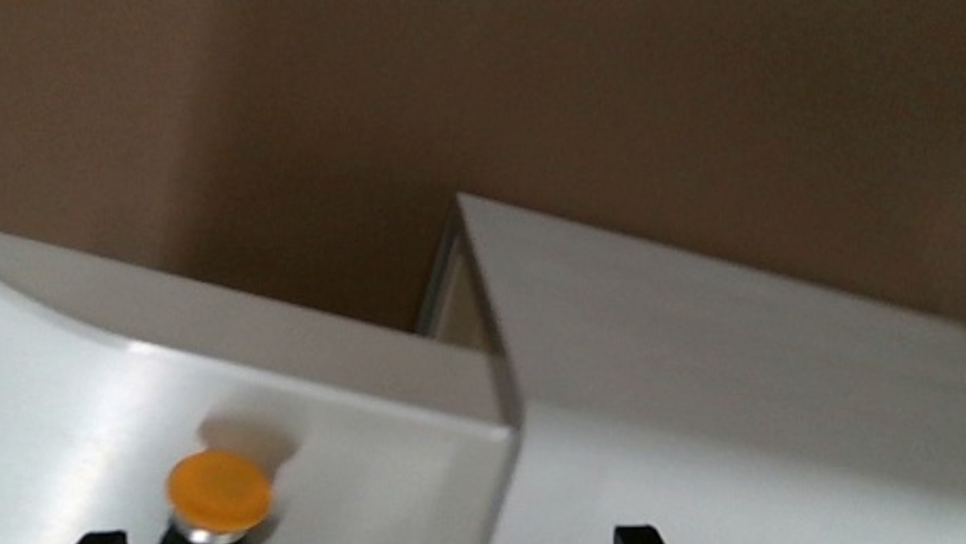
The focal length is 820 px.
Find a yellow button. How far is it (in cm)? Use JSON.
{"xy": [217, 489], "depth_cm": 30.2}
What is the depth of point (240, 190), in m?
0.510
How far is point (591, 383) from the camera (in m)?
0.278
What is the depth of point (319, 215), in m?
0.517
